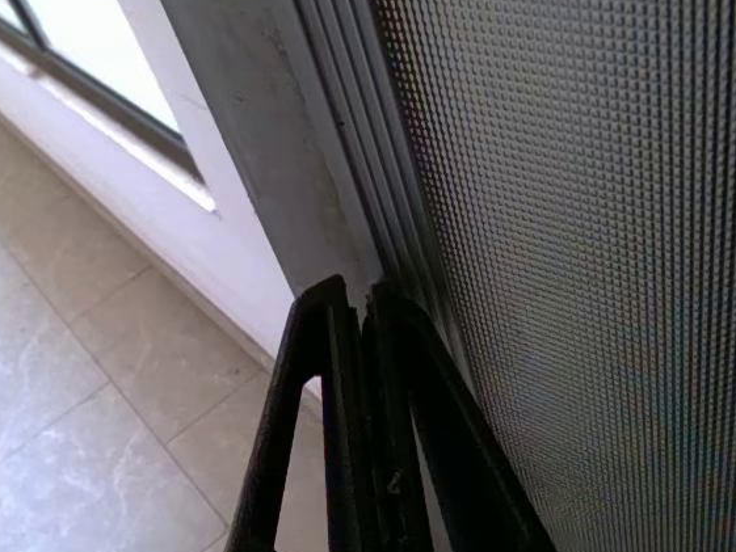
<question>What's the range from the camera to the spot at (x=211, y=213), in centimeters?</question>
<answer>149 cm</answer>
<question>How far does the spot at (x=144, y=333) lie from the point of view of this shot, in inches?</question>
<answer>82 in</answer>
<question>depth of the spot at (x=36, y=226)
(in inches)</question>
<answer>100 in</answer>
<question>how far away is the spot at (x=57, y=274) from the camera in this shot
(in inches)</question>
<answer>92 in</answer>
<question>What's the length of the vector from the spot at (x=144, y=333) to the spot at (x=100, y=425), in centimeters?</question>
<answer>28 cm</answer>
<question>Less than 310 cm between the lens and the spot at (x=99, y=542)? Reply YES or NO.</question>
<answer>YES</answer>
